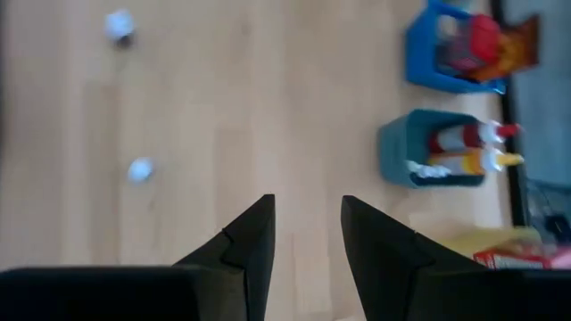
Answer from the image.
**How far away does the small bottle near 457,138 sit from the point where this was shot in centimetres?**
40.6 centimeters

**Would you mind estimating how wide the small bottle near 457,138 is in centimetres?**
3.1 centimeters

